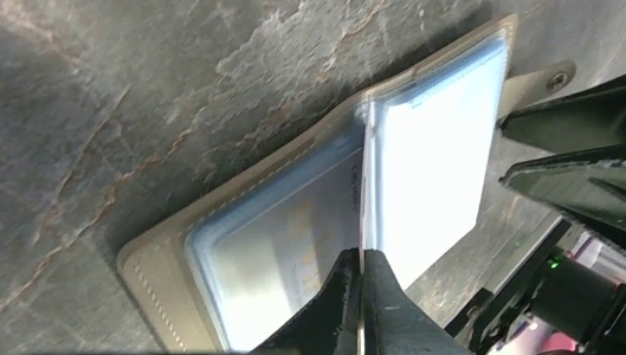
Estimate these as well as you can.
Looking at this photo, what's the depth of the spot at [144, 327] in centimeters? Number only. 13.8
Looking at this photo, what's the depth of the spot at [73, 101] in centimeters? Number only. 9.9
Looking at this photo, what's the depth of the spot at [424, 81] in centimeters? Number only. 16.8
